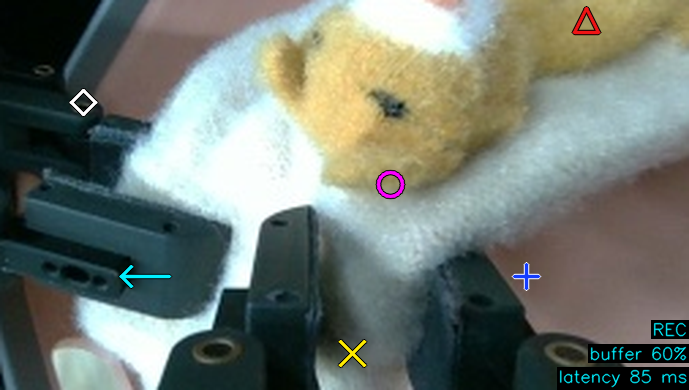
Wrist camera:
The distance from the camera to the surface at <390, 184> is 93 millimeters.
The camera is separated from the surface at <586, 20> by 105 millimeters.
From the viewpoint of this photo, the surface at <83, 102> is 148 millimeters away.
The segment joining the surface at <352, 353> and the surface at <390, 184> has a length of 27 millimeters.
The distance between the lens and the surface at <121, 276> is 115 millimeters.
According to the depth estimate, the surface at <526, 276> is 176 millimeters from the camera.
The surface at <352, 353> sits 92 millimeters from the camera.
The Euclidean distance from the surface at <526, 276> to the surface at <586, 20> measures 90 millimeters.
